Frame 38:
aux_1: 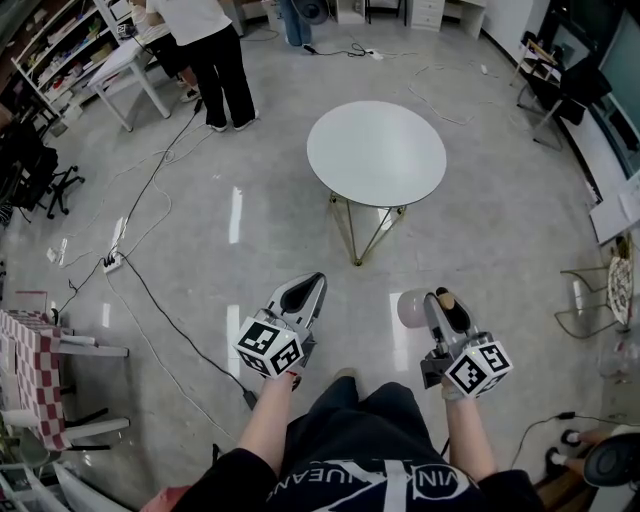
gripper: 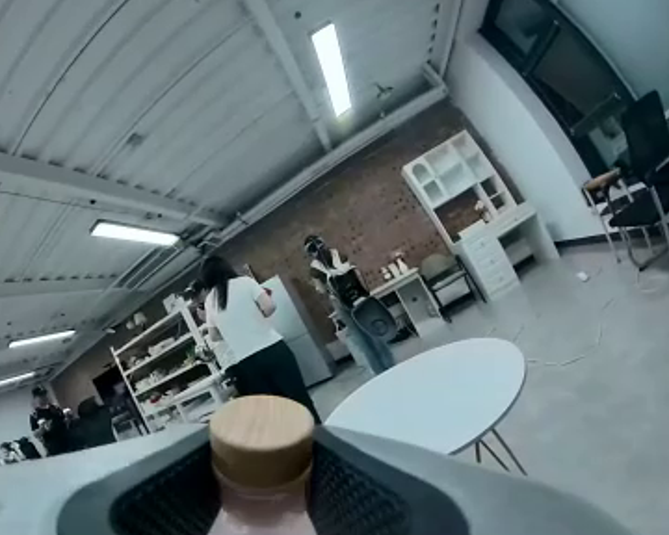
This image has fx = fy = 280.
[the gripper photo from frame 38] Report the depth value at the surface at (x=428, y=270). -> approx. 11.9 feet
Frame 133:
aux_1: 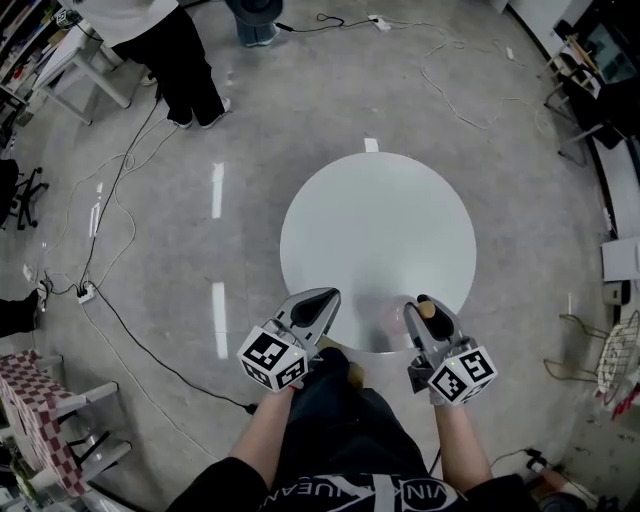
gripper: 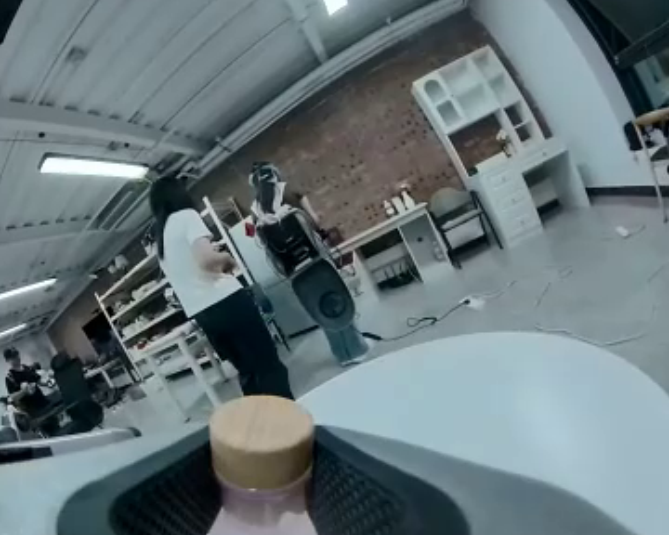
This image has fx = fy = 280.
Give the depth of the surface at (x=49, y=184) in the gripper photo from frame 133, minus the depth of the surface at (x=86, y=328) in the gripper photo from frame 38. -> -6.0 feet
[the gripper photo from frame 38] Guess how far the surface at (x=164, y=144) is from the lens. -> approx. 7.1 feet
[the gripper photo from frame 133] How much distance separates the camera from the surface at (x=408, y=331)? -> approx. 6.7 feet
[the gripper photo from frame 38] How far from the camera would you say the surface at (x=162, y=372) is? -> approx. 13.1 feet
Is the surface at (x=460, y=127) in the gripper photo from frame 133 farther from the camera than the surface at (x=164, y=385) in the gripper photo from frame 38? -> no
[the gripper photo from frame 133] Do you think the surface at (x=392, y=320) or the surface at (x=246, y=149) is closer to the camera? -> the surface at (x=392, y=320)
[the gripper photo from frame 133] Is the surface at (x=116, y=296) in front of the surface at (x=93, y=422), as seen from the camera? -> no
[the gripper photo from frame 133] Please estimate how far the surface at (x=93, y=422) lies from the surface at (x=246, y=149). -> approx. 12.0 feet
